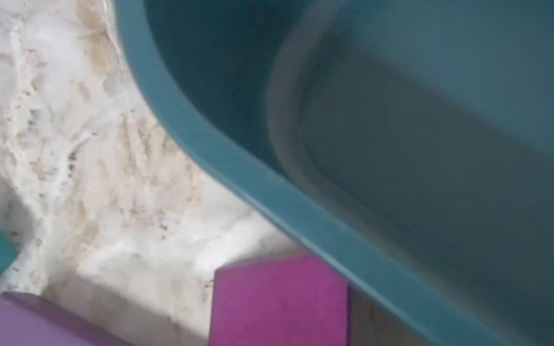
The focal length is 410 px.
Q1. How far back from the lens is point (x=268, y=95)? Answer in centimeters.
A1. 13.1 centimeters

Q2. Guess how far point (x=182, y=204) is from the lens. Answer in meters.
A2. 0.133 meters

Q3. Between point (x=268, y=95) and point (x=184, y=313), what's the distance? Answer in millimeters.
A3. 68 millimeters

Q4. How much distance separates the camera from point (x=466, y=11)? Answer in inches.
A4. 5.2 inches

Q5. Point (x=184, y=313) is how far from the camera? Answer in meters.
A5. 0.121 meters

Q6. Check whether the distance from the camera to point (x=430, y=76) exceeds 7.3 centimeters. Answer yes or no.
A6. yes

